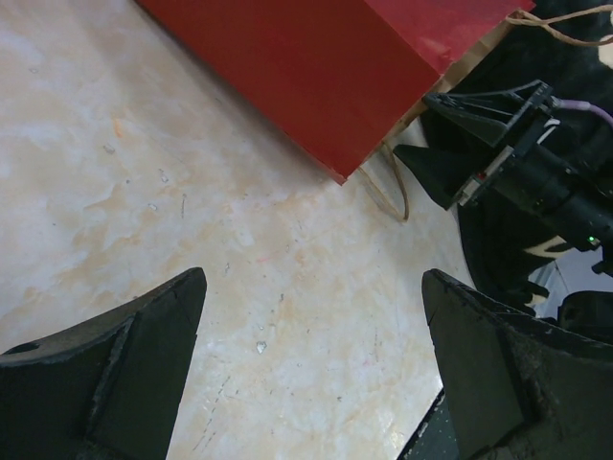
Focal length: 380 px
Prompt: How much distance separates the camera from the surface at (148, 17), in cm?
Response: 29 cm

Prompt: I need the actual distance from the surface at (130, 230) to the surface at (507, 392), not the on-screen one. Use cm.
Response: 23 cm

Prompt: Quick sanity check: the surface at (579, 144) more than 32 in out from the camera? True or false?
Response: False

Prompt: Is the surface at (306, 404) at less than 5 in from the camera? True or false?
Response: False

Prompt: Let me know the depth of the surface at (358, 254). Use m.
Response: 0.38 m

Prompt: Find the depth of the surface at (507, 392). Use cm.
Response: 8 cm

